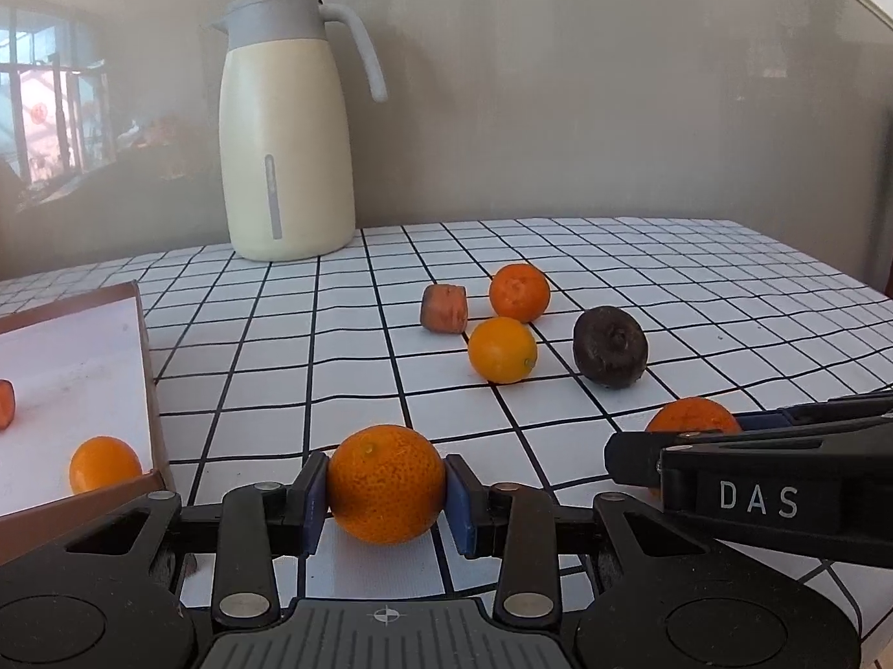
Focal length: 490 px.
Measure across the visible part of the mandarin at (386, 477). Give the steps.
True size ≈ 3.6 cm
Edges: (386, 424), (386, 545)
Size in pixels = 545 - 424 = 121 px
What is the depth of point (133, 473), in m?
0.164
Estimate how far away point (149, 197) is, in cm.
54.0
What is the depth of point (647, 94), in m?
0.531
